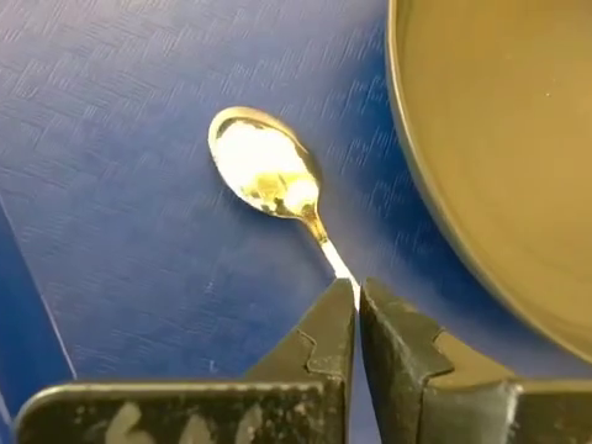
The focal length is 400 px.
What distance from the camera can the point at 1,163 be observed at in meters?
0.145

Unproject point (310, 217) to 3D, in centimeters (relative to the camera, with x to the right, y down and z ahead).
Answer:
(0.6, -0.2, 15.5)

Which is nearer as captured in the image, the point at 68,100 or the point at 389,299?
the point at 389,299

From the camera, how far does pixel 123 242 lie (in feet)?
0.484

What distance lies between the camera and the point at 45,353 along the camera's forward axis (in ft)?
0.446

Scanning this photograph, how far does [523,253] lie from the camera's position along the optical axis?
0.552 ft

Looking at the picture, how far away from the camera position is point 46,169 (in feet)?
0.484

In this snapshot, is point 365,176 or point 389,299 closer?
point 389,299

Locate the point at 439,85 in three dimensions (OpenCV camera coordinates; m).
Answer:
(0.064, -0.060, 0.173)

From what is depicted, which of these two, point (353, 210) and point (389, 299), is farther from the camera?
point (353, 210)

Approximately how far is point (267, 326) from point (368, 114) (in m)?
0.102

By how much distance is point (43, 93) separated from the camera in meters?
0.153

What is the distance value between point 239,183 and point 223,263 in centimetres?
3.1

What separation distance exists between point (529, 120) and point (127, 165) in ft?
0.592

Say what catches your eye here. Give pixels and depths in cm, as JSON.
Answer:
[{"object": "plate", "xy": [564, 160], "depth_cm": 18.6}]

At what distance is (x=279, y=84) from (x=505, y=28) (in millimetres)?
118

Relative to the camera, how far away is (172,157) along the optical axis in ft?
0.516

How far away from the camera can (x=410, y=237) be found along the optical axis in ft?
0.559
